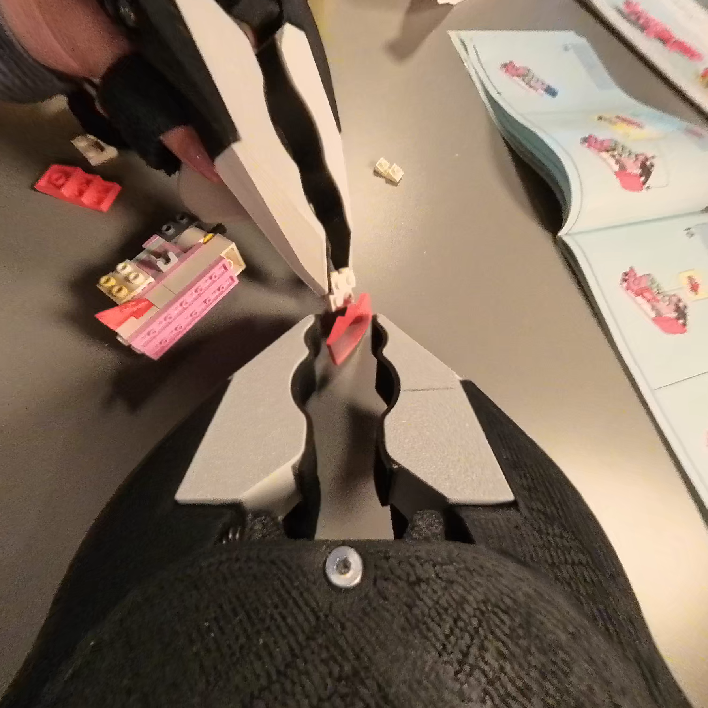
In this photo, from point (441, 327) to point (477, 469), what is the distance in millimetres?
105

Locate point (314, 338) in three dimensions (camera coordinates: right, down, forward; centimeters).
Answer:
(-1.6, -0.7, 12.8)

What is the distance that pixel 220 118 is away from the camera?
9.2 cm

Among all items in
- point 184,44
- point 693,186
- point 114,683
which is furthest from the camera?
point 693,186

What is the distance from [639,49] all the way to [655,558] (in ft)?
1.28

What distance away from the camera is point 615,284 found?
191 millimetres

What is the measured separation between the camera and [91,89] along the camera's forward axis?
136 mm

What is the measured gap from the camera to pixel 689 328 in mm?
193

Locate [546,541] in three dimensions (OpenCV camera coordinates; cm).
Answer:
(3.4, 3.3, 5.9)

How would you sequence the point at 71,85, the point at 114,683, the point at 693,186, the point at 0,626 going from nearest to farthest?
the point at 114,683 < the point at 0,626 < the point at 71,85 < the point at 693,186

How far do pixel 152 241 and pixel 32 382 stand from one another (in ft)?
0.24

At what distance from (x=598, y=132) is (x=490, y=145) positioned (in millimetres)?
65

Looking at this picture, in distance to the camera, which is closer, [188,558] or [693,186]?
[188,558]

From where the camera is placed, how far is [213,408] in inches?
3.35

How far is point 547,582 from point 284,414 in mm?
62

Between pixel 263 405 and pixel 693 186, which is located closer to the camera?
pixel 263 405

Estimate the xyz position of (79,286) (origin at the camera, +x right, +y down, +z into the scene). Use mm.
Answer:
(-125, -31, 140)

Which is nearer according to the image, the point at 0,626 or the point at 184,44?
the point at 184,44

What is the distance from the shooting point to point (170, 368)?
0.452 feet

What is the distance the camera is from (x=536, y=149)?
199 millimetres

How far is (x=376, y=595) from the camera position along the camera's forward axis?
0.158 ft

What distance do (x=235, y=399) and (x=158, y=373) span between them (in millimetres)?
71

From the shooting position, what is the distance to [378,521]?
135 millimetres
